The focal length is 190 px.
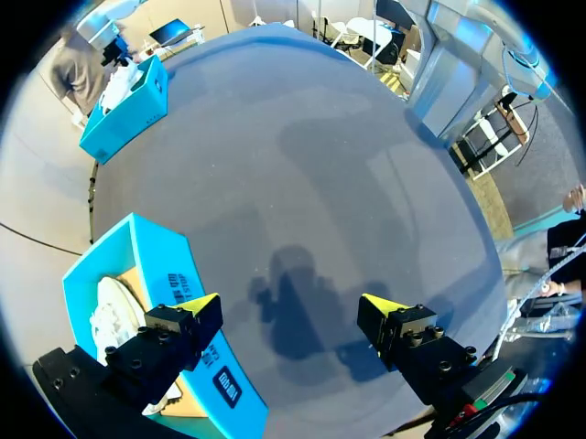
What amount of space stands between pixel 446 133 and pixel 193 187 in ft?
3.238

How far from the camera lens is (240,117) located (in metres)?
0.396

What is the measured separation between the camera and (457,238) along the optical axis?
0.302 meters

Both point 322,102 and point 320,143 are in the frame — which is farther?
point 322,102

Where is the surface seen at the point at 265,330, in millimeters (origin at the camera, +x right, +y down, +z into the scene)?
(-41, 171, 275)

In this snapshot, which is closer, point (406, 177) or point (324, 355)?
point (324, 355)

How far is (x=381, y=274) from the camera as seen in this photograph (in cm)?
29.4

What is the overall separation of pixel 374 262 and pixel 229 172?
0.311 meters

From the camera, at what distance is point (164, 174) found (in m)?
0.363

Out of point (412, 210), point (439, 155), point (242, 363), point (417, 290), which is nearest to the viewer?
point (242, 363)

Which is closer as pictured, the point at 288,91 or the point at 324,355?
the point at 324,355

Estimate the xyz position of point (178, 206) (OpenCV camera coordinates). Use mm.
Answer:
(-227, -35, 339)

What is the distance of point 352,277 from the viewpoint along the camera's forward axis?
295 millimetres

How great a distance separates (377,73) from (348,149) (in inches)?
86.11

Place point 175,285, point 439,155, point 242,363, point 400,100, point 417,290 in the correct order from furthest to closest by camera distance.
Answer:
point 400,100
point 439,155
point 417,290
point 242,363
point 175,285

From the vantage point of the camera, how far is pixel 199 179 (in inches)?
13.90

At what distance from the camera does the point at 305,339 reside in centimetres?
26.9

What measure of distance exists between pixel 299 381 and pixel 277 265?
0.212 m

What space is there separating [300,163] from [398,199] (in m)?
0.201

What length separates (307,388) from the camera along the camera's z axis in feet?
0.795

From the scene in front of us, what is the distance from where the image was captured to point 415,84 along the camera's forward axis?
1.912ft

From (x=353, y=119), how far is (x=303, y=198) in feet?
0.787

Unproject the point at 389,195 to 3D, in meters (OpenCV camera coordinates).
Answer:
(0.186, -0.054, 0.332)
